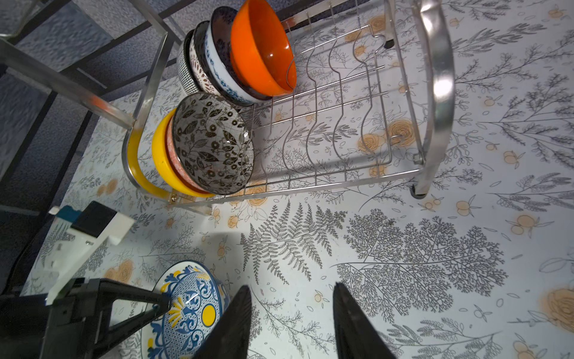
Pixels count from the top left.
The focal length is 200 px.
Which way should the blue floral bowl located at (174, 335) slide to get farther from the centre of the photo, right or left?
Left

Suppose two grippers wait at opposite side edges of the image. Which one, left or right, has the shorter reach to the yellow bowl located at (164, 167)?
Left

